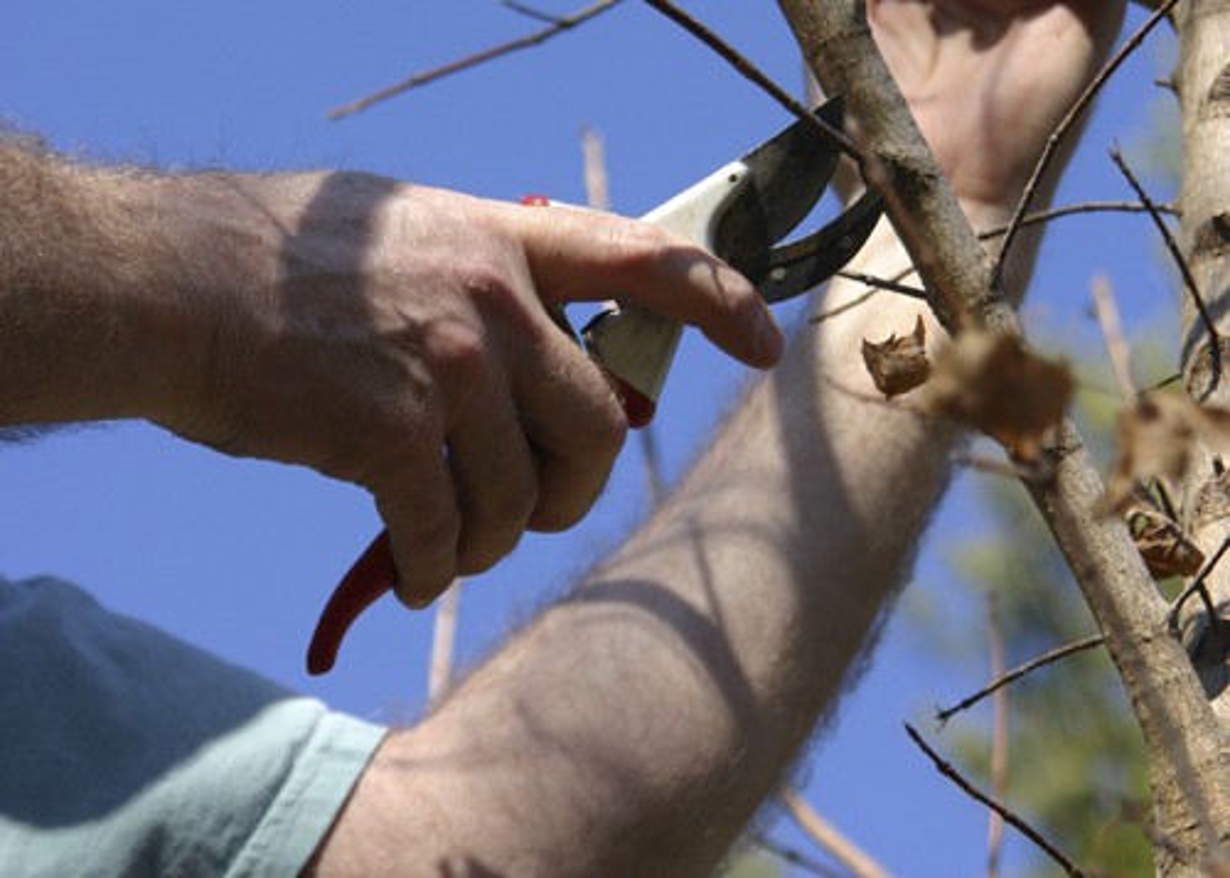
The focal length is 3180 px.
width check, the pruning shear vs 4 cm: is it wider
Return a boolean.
True
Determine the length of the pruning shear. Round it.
20 cm.
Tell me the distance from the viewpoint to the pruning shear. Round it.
88 cm.
